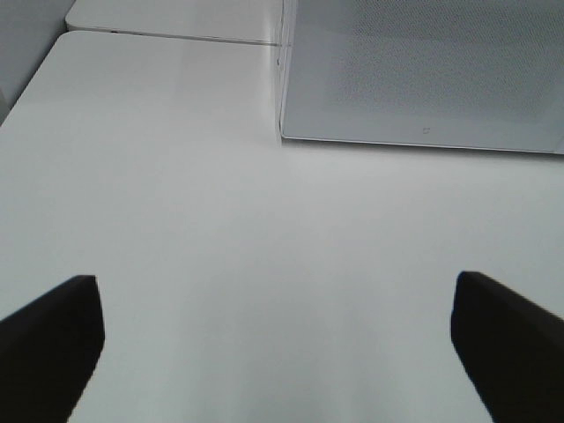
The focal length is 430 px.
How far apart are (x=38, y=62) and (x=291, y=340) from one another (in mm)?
525

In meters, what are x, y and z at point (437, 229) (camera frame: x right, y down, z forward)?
(0.167, 0.040, 0.464)

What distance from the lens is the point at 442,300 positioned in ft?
1.342

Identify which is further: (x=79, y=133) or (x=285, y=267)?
(x=79, y=133)

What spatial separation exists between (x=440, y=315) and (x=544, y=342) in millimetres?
336

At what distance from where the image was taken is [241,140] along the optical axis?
538 millimetres

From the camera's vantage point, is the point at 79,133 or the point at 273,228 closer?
the point at 273,228

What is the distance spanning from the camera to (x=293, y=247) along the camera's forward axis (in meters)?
0.438

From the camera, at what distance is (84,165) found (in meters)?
0.492

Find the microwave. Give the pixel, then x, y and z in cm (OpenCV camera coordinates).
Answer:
(423, 75), at (14.9, -12.2, 45.4)

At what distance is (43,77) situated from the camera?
0.595 m

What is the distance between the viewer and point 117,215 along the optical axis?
45.0cm

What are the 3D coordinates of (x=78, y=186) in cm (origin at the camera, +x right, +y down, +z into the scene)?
(-21.7, -0.6, 47.1)

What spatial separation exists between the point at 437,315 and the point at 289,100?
265 mm

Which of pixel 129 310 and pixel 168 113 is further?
pixel 168 113

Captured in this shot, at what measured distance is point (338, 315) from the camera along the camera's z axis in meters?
0.392

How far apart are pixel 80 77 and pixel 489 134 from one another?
0.533m

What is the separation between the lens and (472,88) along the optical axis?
1.530ft
